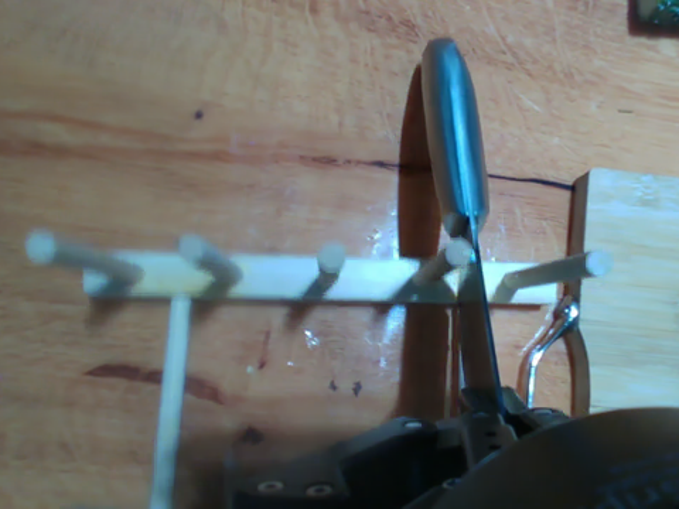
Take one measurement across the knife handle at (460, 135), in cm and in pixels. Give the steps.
True span ≈ 1.9 cm
Opposite edges: (427, 140), (479, 133)
Span in the image = sqrt((479 - 427)^2 + (140 - 133)^2) = 52 px
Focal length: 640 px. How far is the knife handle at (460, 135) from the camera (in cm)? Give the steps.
Distance = focal length * true span / span in the image = 640 * 1.9 / 52 = 23.4 cm
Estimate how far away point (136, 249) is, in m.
0.30
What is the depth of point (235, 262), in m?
0.29
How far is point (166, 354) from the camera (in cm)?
29.4
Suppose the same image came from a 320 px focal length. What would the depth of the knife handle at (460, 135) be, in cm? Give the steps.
Distance = focal length * true span / span in the image = 320 * 1.9 / 52 = 11.7 cm
